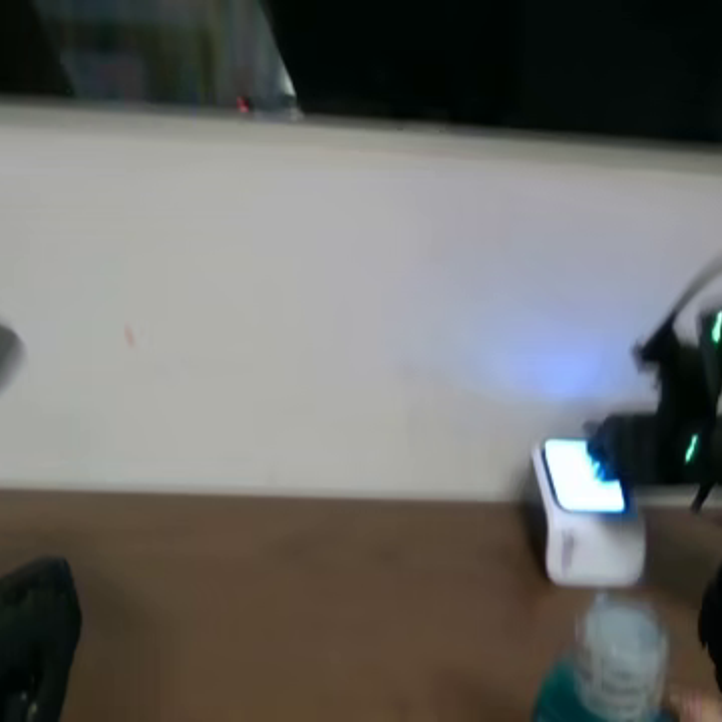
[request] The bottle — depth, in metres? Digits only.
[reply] 0.269
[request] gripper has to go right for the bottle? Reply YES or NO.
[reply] YES
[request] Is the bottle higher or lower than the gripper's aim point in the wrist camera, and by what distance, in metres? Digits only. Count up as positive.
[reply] -0.168
